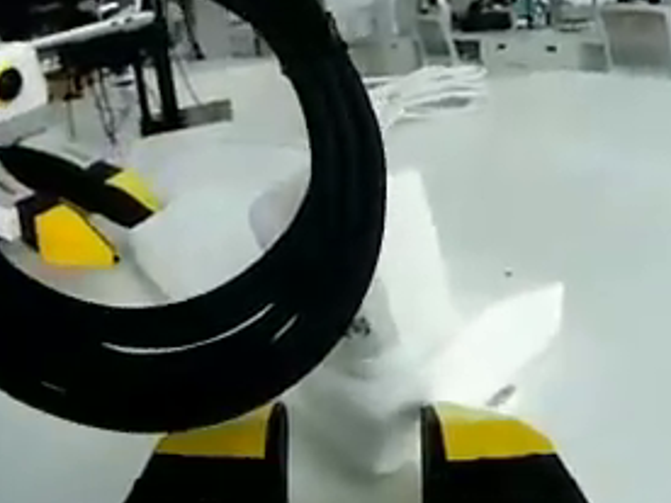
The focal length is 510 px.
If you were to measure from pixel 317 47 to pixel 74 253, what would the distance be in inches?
8.58

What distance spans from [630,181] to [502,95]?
0.419m

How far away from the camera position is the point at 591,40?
226.2 centimetres

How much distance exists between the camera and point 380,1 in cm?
400.3

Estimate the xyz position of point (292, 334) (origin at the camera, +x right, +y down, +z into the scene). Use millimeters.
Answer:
(-8, 16, 96)

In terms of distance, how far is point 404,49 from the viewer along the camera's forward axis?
12.542 ft

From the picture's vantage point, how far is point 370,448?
5.39 inches

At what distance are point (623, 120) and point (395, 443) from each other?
49.9 cm

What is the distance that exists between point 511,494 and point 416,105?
55.2 cm

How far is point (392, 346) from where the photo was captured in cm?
12.9

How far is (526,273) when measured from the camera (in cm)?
22.9

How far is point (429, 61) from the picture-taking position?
3618 millimetres

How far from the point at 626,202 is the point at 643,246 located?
0.207ft

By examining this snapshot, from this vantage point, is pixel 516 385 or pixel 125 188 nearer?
pixel 516 385

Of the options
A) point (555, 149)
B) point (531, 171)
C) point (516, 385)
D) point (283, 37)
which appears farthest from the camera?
point (555, 149)

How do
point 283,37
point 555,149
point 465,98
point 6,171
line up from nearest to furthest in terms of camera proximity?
point 283,37, point 6,171, point 555,149, point 465,98

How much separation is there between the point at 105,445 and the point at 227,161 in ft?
1.223

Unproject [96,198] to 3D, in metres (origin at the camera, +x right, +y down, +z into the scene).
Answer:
(-0.149, -0.030, 0.293)

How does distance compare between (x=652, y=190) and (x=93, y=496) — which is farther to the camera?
(x=652, y=190)

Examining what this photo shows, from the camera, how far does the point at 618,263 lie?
222 millimetres

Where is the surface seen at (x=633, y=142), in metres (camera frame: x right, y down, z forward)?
(0.271, -0.093, 0.404)

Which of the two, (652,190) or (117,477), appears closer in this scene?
(117,477)

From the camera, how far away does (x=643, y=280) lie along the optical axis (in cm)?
20.4
